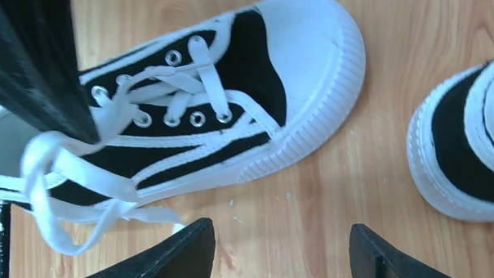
Horizontally, the shoe @ column 224, row 98 is offset from the gripper to the left.
Looking through the camera, the shoe @ column 224, row 98 is about nineteen centimetres away.
